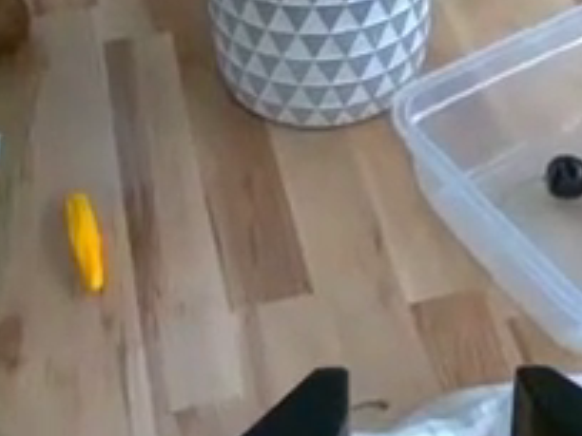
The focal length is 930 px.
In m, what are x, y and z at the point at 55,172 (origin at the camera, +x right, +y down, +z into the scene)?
(-0.131, -0.025, 0.532)

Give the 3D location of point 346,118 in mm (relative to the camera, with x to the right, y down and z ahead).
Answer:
(33, -57, 536)

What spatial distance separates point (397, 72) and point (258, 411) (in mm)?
214

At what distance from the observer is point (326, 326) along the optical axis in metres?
0.455

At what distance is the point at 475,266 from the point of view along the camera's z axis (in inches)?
18.63

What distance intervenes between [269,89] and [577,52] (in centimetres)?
17.7

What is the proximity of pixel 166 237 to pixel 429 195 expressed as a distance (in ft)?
0.462

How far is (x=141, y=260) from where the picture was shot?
0.488 m

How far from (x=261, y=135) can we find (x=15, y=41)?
170 mm

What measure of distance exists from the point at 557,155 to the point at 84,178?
0.266 metres

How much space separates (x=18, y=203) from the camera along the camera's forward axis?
51.7cm

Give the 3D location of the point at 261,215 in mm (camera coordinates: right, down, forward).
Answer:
(-15, -1, 504)

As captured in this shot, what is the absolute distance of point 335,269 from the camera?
47.8 cm

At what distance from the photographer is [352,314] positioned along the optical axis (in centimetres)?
45.9

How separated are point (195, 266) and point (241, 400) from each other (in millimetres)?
83

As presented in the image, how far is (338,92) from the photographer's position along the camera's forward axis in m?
0.519

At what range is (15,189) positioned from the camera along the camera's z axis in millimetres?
524

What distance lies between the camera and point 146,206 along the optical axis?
0.512 meters
